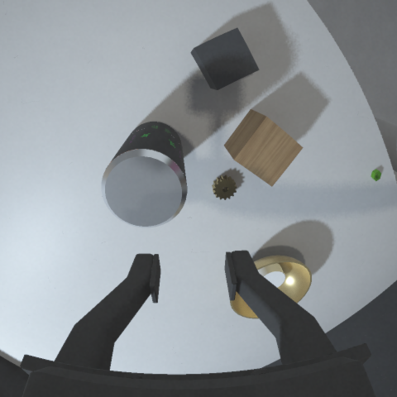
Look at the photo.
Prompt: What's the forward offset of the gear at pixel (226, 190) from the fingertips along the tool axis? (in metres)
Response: roughly 0.187 metres

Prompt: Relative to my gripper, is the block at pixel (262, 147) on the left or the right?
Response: right

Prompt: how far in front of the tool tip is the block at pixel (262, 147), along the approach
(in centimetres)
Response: roughly 14.3 centimetres

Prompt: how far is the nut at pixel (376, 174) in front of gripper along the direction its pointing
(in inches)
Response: roughly 7.8 inches

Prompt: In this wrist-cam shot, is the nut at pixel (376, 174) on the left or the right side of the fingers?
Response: right

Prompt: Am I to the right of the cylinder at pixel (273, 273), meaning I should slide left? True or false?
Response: false

